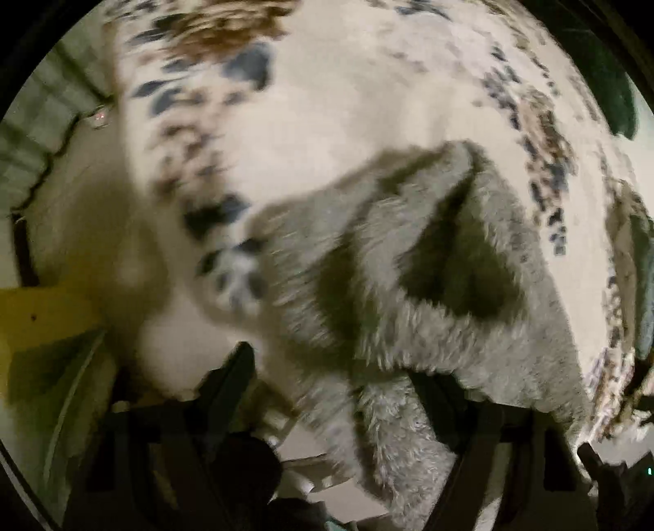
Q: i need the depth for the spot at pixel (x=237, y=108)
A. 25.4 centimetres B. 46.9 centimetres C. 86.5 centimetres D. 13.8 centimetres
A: D.
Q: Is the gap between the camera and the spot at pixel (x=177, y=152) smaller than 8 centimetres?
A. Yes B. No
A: B.
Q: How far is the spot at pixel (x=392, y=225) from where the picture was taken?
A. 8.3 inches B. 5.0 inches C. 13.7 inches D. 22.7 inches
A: B.
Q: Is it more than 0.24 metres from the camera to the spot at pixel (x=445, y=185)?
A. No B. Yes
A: A.
